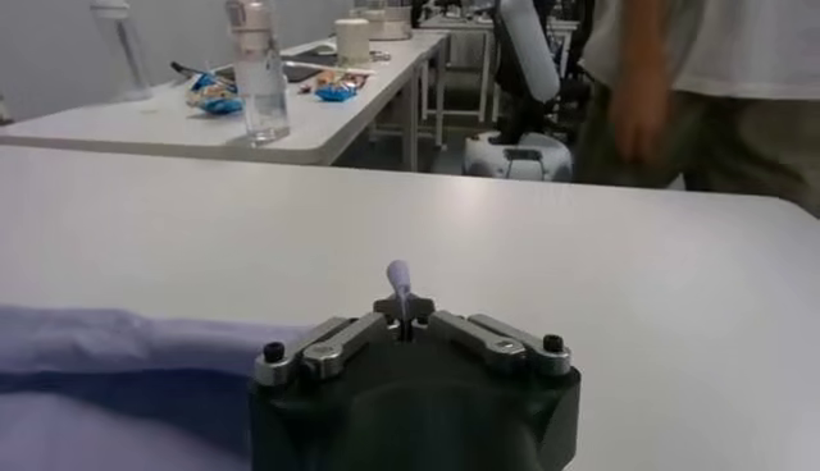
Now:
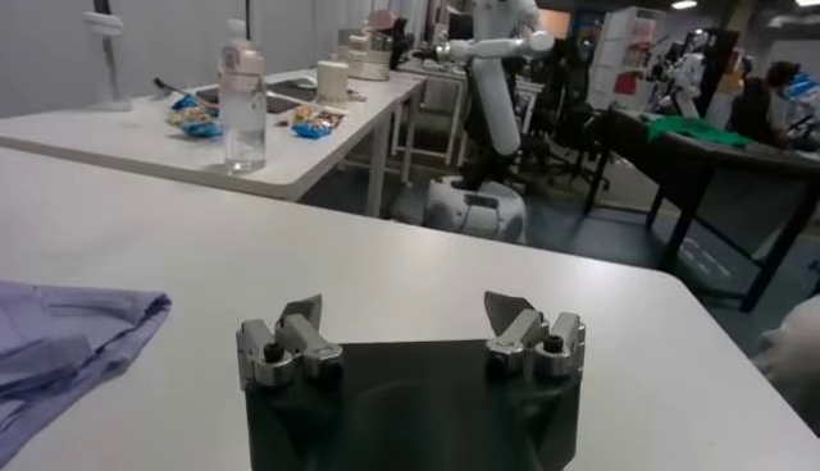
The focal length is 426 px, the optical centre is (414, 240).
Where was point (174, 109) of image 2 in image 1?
[194, 90]
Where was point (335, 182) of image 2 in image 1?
[368, 154]
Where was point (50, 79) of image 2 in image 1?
[80, 84]
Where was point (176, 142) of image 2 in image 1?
[196, 122]
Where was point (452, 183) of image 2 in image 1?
[490, 139]
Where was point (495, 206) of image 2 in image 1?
[538, 158]
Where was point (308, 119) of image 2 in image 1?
[331, 82]
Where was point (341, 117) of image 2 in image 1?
[366, 76]
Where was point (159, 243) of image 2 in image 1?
[181, 224]
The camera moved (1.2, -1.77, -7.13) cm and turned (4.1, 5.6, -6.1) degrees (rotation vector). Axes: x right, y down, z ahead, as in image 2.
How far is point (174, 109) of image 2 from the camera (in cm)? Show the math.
In image 1: (194, 90)
Lens distortion: small
With the camera's turn undone = (194, 90) rotated by (-4.1, -5.6, 6.1) degrees = (161, 91)
Shift in y = 91 − 109 = -18 px
Pixels from centre = 91 − 240 = -149 px
Depth = (focal length × move down − pixels from centre × move ahead) / shift = (426 × (-1.77) − (-149) × (-7.13)) / (-18) = (-754.02 − 1062.37) / (-18) = -1816.39 / (-18) = 100.9 cm
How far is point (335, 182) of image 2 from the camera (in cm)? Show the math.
In image 1: (368, 154)
Lens distortion: small
With the camera's turn undone = (368, 154) rotated by (-4.1, -5.6, 6.1) degrees = (334, 178)
Shift in y = 178 − 182 = -4 px, too small to triangulate
Depth ≈ 303.3 cm
